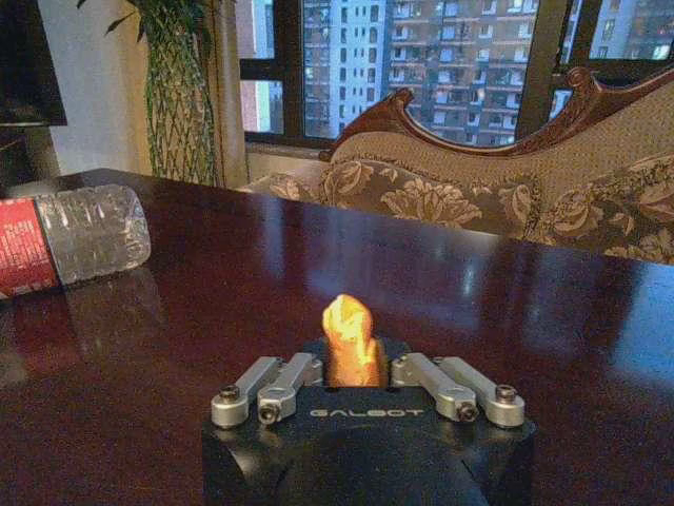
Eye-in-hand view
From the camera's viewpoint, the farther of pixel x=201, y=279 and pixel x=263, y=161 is pixel x=263, y=161.
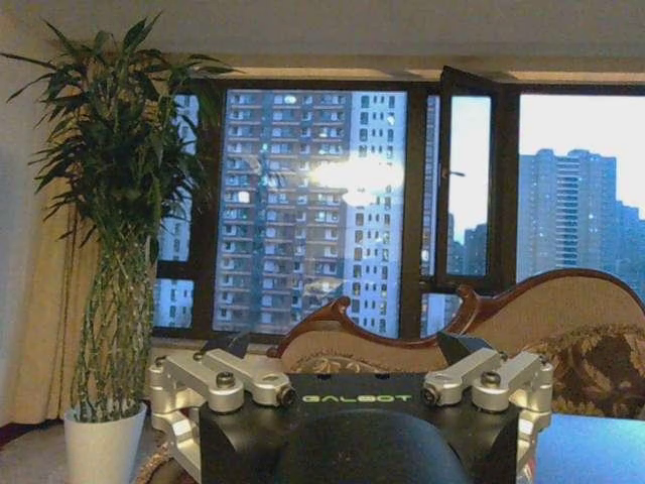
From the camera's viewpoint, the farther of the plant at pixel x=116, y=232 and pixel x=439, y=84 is pixel x=439, y=84.
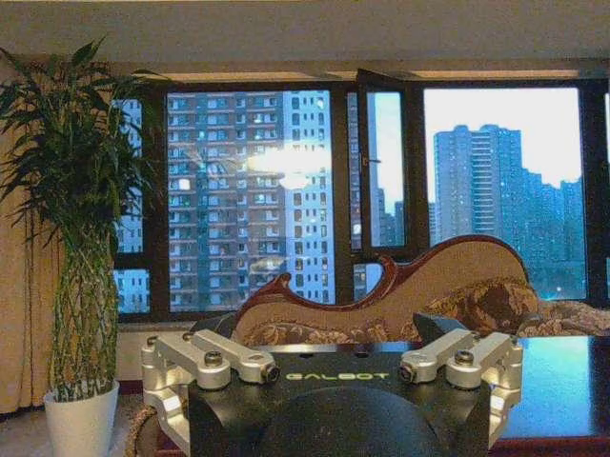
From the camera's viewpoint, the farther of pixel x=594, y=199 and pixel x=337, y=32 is pixel x=594, y=199.
